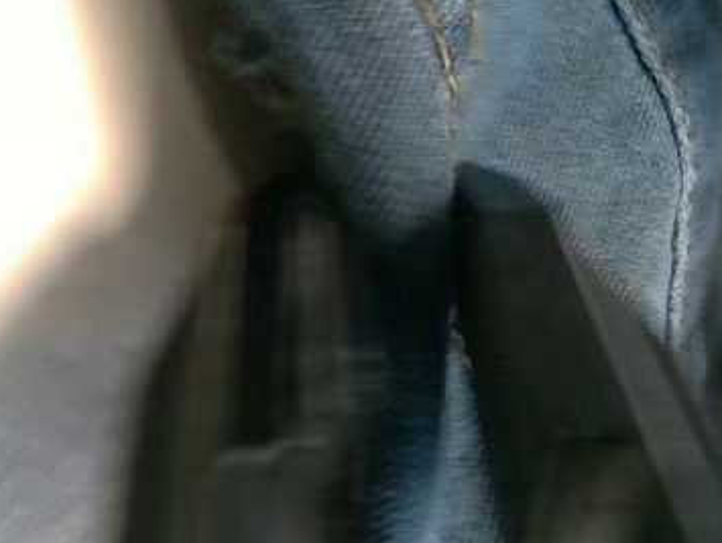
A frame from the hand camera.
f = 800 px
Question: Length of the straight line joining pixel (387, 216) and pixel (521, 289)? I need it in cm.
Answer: 1.5 centimetres.

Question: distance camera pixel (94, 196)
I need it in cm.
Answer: 8.1 centimetres.

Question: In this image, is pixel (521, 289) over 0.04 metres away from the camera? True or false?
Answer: True.

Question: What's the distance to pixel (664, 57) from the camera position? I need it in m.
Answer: 0.131 metres.

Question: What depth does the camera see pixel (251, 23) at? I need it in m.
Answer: 0.073 metres.

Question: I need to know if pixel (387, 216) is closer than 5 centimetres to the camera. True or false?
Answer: False.

